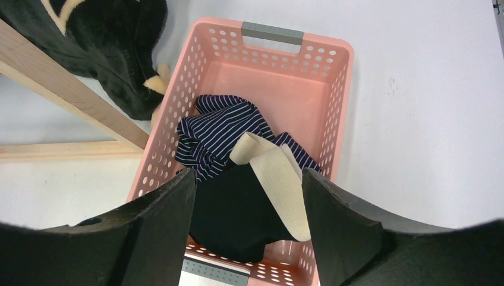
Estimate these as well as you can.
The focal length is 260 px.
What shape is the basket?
Rectangular with rounded corners
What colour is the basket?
Pink
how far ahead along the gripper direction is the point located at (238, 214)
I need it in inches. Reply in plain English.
About 1.1 inches, forward only.
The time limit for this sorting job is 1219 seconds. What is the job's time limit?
The time limit is 1219 seconds.
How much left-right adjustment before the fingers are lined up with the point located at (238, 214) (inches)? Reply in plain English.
Estimate: 0.4 inches left.
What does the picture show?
A gripper is over a pink plastic basket holding a few pieces of dark, striped and cream fabric, with a dark fuzzy item and a wooden frame nearby.
